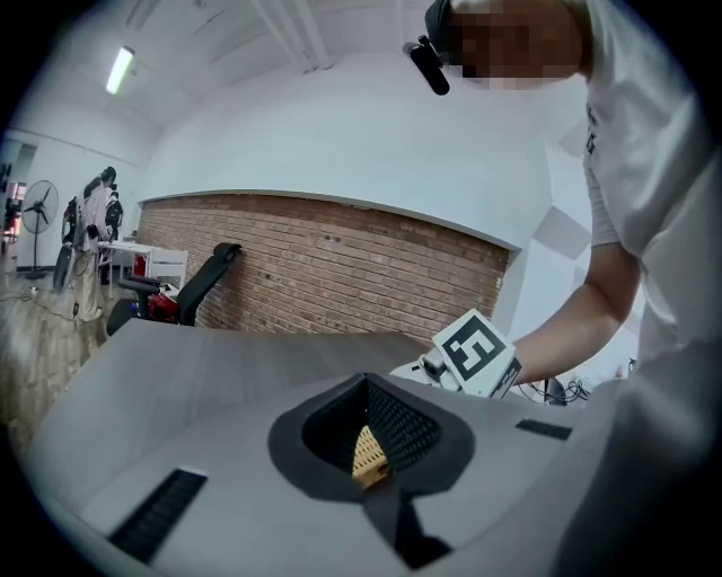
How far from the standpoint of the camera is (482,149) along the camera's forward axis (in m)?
0.715

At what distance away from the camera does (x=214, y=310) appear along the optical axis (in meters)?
1.281

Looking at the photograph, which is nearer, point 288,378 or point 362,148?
point 288,378

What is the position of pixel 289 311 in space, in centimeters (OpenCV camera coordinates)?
(-50.6, 14.9, 112.8)

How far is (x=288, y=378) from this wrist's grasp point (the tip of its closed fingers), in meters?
0.369

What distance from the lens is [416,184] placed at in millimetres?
801

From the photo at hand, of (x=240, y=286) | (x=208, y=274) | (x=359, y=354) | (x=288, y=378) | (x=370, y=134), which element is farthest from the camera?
(x=240, y=286)

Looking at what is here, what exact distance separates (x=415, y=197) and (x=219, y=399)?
1058 mm

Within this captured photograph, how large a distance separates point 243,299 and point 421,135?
66.18 inches

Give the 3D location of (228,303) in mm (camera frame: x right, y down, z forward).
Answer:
(-1138, 115, 1236)

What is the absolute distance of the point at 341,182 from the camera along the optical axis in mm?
866

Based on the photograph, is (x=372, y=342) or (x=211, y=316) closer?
(x=372, y=342)

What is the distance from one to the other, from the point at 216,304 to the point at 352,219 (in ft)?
4.641

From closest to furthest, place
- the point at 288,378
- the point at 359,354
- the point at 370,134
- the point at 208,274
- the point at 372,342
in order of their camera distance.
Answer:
the point at 288,378
the point at 359,354
the point at 372,342
the point at 370,134
the point at 208,274

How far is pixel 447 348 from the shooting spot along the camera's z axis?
17.2 cm

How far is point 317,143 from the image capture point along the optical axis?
871mm

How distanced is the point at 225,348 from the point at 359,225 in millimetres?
904

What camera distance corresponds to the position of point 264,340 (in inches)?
19.92

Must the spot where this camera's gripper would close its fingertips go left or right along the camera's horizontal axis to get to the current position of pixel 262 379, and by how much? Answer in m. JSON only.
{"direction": "left", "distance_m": 0.243}

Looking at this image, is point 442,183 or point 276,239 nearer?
point 442,183

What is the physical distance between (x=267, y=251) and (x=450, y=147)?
136.3 cm

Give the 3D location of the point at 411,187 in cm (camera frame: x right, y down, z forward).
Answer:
(25.9, -54.5, 80.8)

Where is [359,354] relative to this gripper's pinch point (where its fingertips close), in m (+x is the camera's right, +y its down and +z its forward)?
(-0.019, 0.181, 0.487)

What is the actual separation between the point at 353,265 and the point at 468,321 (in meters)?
0.894

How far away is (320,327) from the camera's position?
1.095 m

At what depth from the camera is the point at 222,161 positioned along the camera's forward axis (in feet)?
3.303

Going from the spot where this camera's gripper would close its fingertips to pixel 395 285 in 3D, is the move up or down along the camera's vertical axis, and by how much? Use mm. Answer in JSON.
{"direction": "up", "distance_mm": 80}
